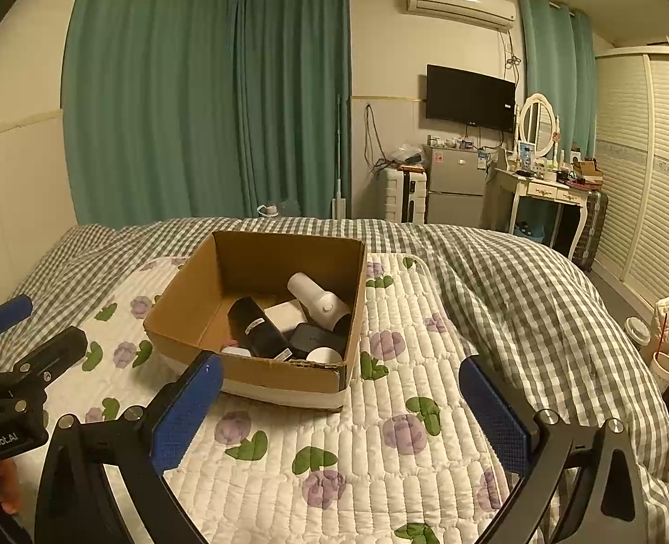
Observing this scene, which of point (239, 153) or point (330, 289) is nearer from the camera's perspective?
point (330, 289)

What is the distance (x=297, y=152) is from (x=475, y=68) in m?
1.61

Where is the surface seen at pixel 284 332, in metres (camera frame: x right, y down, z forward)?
(-0.064, 0.076, 0.351)

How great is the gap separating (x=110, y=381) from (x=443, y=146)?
78.70 inches

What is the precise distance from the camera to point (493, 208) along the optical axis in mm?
1948

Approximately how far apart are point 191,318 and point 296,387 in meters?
0.19

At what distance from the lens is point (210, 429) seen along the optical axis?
256 mm

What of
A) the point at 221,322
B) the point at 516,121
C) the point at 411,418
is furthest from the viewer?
the point at 516,121

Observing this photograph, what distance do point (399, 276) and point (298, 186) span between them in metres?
1.98

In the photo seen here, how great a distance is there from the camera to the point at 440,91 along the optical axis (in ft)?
5.49

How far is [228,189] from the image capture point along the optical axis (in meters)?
2.04

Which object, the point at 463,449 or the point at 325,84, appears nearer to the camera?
the point at 463,449

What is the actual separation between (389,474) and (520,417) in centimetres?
20.9

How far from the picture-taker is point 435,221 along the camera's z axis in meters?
1.82

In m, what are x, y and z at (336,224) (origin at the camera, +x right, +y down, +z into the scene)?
(0.003, -0.103, 0.615)

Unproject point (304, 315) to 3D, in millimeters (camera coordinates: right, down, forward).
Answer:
(-40, 58, 375)

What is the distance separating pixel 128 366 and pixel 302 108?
216.3 centimetres

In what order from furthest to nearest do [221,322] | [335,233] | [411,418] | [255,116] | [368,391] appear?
[255,116]
[335,233]
[221,322]
[368,391]
[411,418]

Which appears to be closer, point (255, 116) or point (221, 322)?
point (221, 322)

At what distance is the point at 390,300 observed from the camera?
40.9 cm

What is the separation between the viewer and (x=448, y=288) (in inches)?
15.80

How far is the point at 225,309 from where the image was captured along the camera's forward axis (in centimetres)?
41.1

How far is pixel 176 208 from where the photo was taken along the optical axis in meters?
1.39
